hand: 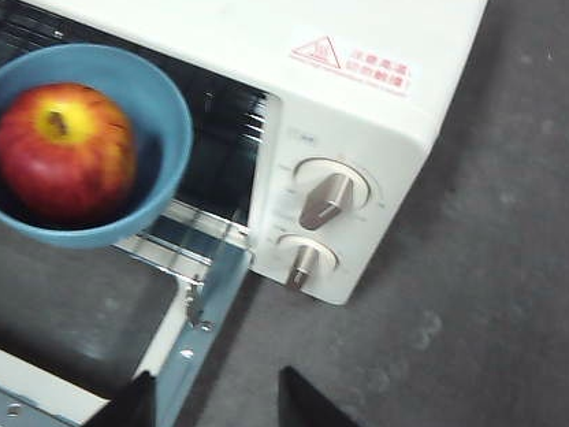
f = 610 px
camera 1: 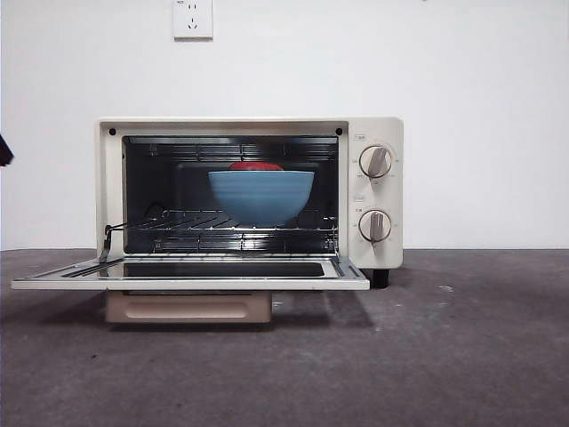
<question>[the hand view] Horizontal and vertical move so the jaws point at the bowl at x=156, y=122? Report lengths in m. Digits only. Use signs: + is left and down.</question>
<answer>(+0.034, -0.008)</answer>
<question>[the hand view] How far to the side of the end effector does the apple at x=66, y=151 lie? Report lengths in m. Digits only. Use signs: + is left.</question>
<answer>+0.074</answer>
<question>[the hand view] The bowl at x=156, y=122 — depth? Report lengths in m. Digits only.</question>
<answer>0.356</answer>
